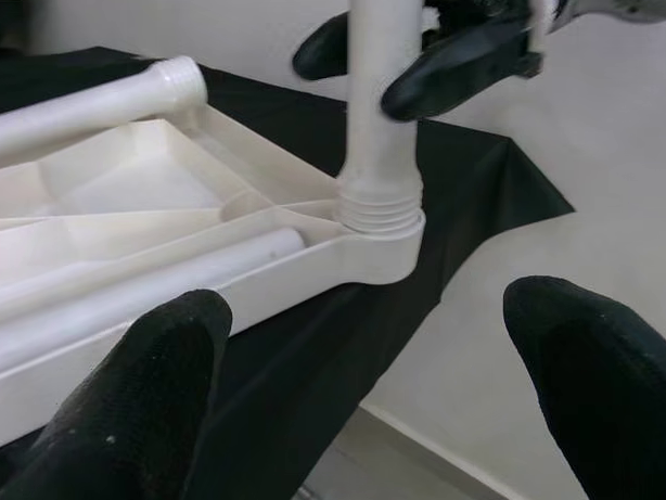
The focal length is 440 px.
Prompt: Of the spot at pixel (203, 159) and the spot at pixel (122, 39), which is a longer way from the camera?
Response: the spot at pixel (122, 39)

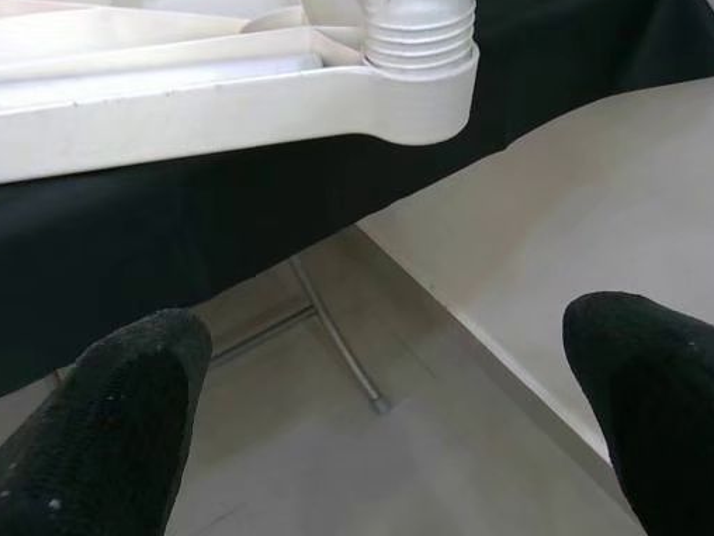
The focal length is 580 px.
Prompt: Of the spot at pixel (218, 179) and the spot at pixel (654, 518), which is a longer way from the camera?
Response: the spot at pixel (218, 179)

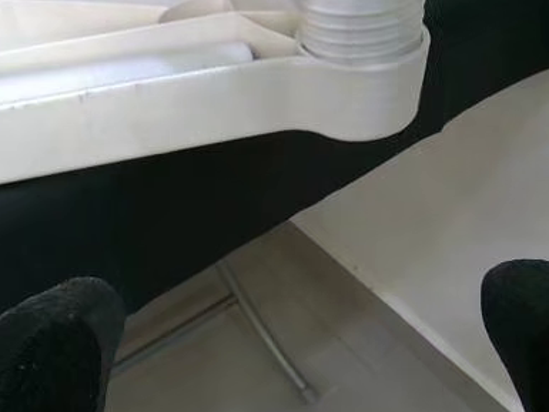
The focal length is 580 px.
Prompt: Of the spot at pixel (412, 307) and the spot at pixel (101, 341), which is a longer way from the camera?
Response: the spot at pixel (412, 307)

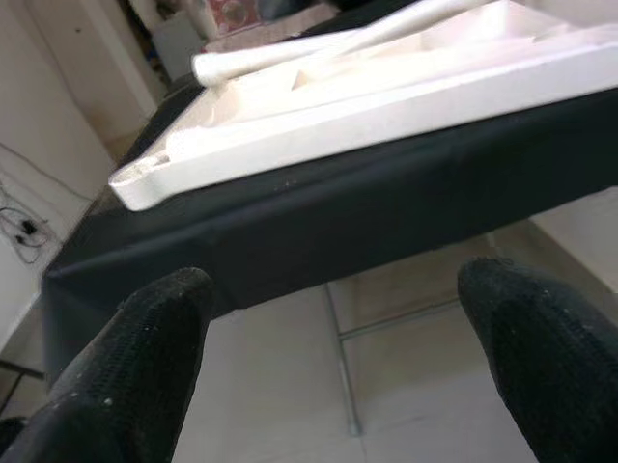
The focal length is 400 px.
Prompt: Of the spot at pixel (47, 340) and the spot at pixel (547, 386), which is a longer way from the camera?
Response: the spot at pixel (47, 340)

